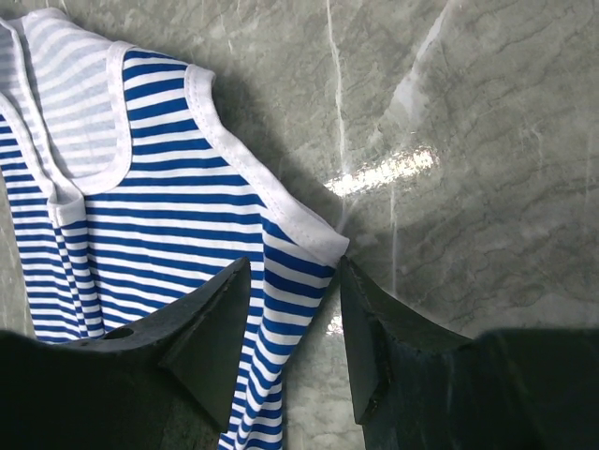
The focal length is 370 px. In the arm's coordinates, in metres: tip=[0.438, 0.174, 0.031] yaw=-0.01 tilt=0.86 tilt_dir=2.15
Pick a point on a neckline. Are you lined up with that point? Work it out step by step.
Neckline: at (96, 183)
Spot straight below the gripper: (300, 265)
Offset right in the picture ≈ -0.159 m
Offset up in the picture ≈ 0.026 m
Picture right, in the arm's axes = (cos(yaw), sin(yaw)) = (cos(-0.01), sin(-0.01)) = (1.000, -0.010)
Picture up, in the arm's axes = (-sin(yaw), cos(yaw)) = (0.010, 1.000)
Move = offset right × picture right + offset up × picture up = -0.159 × (1.000, -0.010) + 0.026 × (0.010, 1.000) = (-0.159, 0.028) m
Target = tip + move = (0.438, 0.174) + (-0.159, 0.028) = (0.279, 0.202) m
Distance to move = √((-0.159)² + 0.028²) = 0.161 m
Lined up (within 0.02 m)? 0.161 ≥ 0.02, so no
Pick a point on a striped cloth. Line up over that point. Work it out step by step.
Striped cloth: at (125, 224)
Spot straight below the gripper: (300, 265)
Offset right in the picture ≈ -0.134 m
Offset up in the picture ≈ 0.002 m
Picture right, in the arm's axes = (cos(yaw), sin(yaw)) = (cos(-0.01), sin(-0.01)) = (1.000, -0.010)
Picture up, in the arm's axes = (-sin(yaw), cos(yaw)) = (0.010, 1.000)
Move = offset right × picture right + offset up × picture up = -0.134 × (1.000, -0.010) + 0.002 × (0.010, 1.000) = (-0.134, 0.003) m
Target = tip + move = (0.438, 0.174) + (-0.134, 0.003) = (0.304, 0.177) m
Distance to move = √((-0.134)² + 0.003²) = 0.134 m
Lined up already (within 0.02 m)? 0.134 ≥ 0.02, so no
